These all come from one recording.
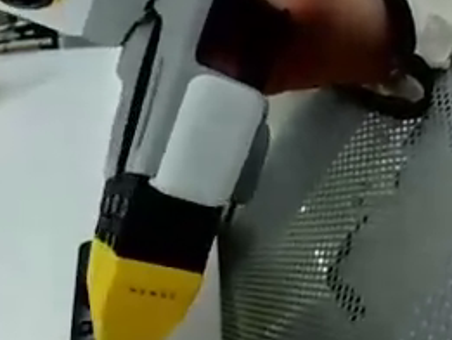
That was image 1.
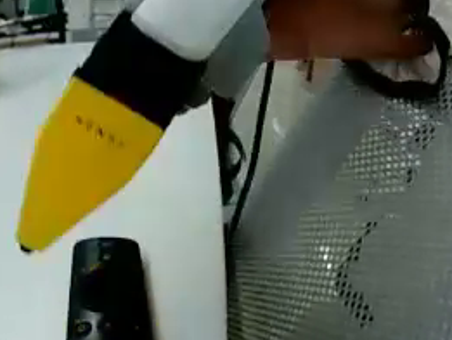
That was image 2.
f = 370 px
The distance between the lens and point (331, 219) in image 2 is 7.2 in.
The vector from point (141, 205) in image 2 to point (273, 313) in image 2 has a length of 4.8 in.
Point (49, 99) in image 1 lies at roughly 20.7 in from the camera.
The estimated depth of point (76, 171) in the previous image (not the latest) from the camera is 11.8 in.
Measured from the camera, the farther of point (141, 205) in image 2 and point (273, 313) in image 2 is point (141, 205) in image 2.
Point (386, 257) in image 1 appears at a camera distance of 5.7 in.
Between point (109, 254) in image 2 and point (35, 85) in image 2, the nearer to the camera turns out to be point (109, 254) in image 2.
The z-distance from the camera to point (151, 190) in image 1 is 3.4 in.
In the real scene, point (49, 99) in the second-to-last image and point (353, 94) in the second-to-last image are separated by 18.8 in, point to point.
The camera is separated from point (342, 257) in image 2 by 6.5 in.
